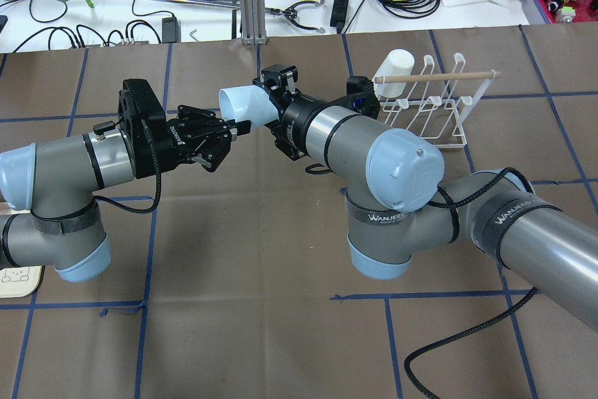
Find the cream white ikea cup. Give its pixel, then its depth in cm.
(398, 62), 81.7 cm
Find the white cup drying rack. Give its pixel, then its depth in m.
(455, 117), 0.926 m
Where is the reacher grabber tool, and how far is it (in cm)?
(289, 11), 121.6 cm
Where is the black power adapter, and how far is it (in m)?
(339, 11), 1.191 m
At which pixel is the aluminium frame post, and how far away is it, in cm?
(254, 33), 103.6 cm
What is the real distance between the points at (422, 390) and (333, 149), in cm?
53.7
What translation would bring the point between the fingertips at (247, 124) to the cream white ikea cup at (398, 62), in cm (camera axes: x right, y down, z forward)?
31.7, -17.4, 22.3
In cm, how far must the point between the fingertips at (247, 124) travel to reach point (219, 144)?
7.6
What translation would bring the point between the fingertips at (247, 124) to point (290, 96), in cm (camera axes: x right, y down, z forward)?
6.1, -2.6, -6.6
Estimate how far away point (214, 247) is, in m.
0.84
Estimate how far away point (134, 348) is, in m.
0.76
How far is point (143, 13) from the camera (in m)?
1.26
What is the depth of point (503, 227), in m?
0.40
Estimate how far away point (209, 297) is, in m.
0.80
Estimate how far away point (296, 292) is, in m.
0.79
